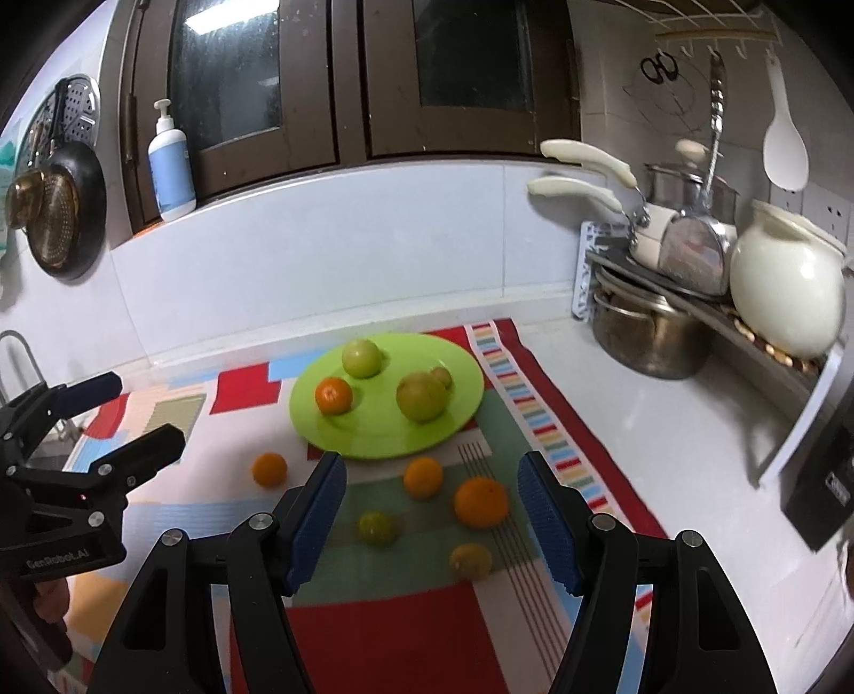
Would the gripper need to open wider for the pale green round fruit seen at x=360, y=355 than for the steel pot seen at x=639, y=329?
no

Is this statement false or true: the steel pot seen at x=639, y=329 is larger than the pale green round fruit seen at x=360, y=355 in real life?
true

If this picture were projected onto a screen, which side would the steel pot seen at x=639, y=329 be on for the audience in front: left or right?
right

